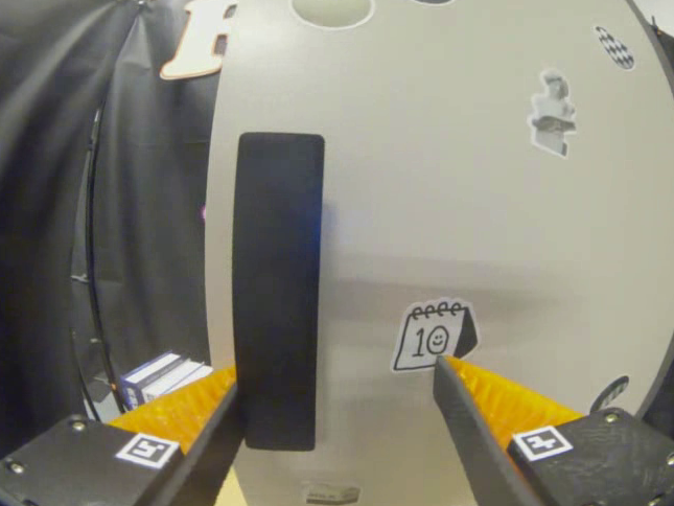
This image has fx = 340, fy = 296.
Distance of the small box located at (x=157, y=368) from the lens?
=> The small box located at (x=157, y=368) sits about 48.4 cm away.
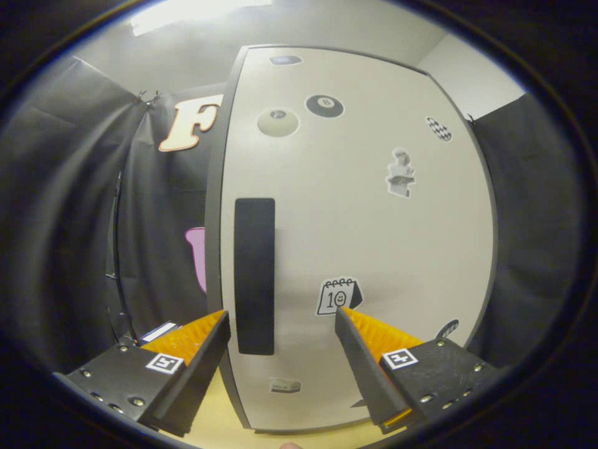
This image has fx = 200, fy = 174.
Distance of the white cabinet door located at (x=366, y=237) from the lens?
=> The white cabinet door located at (x=366, y=237) sits about 16.5 cm away.
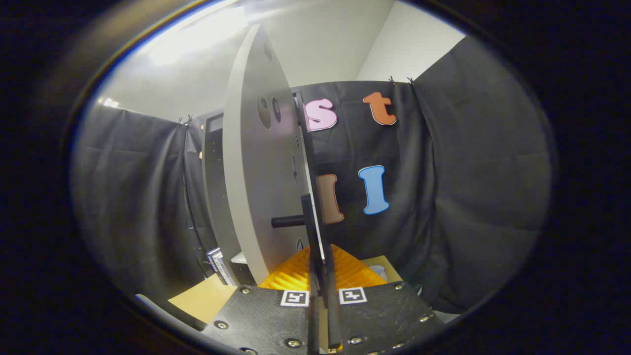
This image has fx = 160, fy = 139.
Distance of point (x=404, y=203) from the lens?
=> Point (x=404, y=203) sits about 80.9 cm away.
